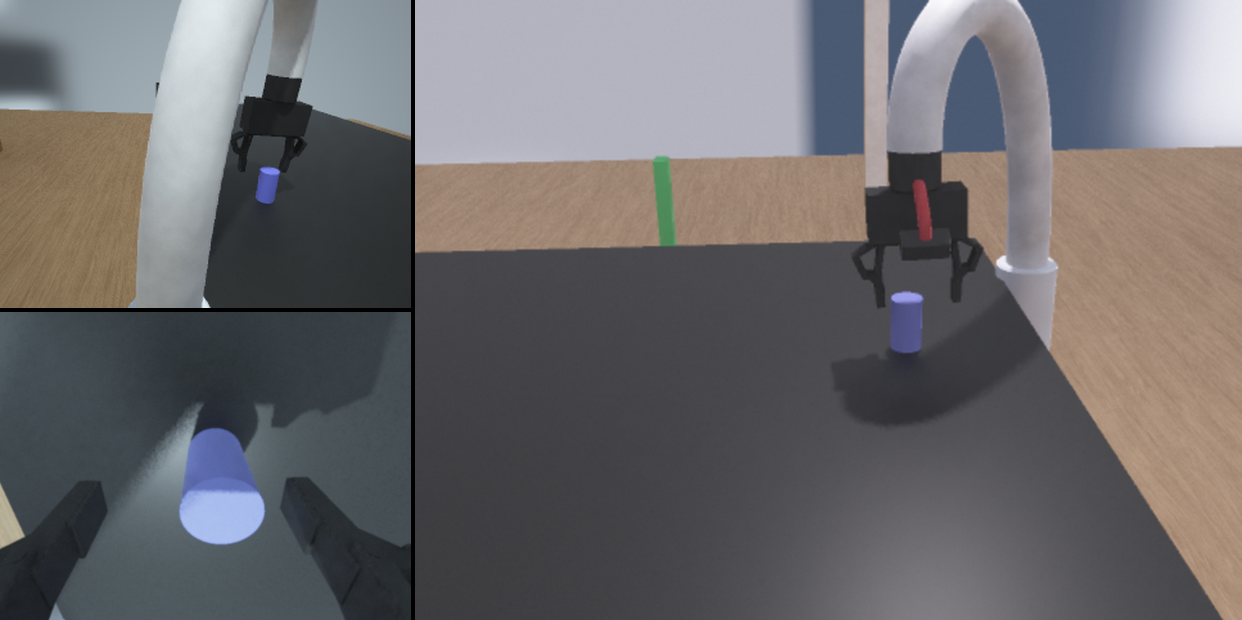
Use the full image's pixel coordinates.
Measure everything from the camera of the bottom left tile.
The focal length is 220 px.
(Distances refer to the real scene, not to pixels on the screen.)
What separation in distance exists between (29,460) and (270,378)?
0.182 m

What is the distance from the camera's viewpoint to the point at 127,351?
4.94 inches

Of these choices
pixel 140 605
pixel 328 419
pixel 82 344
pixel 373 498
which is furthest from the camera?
pixel 140 605

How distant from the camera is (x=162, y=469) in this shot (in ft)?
0.537

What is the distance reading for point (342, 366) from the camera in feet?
0.435

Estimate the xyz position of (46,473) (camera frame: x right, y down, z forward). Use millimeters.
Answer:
(-124, 6, 164)

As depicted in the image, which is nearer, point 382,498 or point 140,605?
point 382,498

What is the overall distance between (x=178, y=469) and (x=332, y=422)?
0.110 metres

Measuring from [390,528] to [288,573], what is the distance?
0.093 meters

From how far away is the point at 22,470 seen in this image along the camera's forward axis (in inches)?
6.40

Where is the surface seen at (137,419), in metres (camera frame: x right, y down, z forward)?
(-0.047, -0.032, 0.145)

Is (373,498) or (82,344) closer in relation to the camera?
(82,344)

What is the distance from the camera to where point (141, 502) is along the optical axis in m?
0.178

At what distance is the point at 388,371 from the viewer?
13.5cm

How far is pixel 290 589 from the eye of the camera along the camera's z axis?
0.231 metres

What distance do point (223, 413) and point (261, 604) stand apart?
0.211 metres

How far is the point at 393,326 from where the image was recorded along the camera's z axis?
0.405ft

